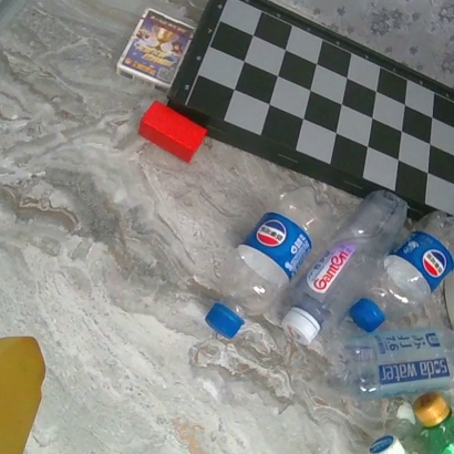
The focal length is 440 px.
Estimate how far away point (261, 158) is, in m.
0.479
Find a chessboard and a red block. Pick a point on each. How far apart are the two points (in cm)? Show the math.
Chessboard: at (280, 88), depth ≈ 47.0 cm
Red block: at (164, 126), depth ≈ 42.3 cm
Gap across the image ≈ 12.6 cm
Depth gap = 47.0 − 42.3 = 4.7 cm
Straight-line distance = √(gap across the image² + depth gap²) = √(12.6² + 4.7²) = 13.4 cm
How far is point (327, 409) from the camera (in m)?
0.405
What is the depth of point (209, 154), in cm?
46.1
